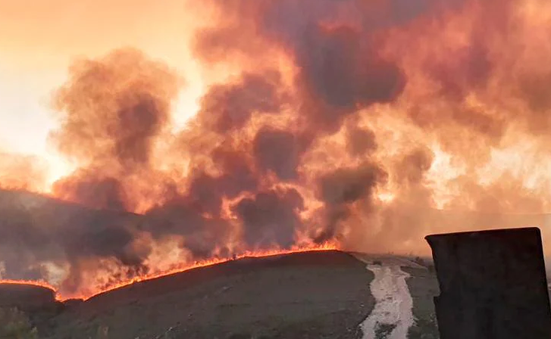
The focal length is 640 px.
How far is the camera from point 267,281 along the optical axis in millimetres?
56263

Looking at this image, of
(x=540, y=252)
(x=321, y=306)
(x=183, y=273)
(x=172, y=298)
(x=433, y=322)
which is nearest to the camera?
(x=540, y=252)

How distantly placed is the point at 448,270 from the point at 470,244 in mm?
144

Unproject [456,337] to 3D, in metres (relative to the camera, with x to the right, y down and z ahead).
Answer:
(0.67, 0.62, 2.33)

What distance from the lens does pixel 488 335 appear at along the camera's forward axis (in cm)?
230

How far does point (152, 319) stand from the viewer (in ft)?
158

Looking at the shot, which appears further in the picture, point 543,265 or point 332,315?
point 332,315

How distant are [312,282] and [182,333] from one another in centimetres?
1705

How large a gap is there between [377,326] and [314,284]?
16653 mm

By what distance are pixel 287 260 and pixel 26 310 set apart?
24.6 m

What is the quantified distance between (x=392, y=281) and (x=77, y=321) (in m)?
26.0

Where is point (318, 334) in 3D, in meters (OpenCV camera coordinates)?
(2.53, 9.73, 37.16)

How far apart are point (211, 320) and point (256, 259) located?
2177 cm

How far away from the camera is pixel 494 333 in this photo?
2300 mm

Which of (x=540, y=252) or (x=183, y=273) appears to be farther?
(x=183, y=273)

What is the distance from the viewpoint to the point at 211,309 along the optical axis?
46.9 meters

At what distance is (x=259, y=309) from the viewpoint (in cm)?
4555

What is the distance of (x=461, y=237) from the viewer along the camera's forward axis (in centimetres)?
231

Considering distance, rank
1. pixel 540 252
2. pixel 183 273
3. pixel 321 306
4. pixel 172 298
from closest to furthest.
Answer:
1. pixel 540 252
2. pixel 321 306
3. pixel 172 298
4. pixel 183 273

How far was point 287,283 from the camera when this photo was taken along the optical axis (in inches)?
2165

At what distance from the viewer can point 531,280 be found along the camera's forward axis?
2.23 metres

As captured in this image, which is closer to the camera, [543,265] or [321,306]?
[543,265]

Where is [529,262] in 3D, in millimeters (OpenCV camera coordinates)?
(893, 330, 2213)
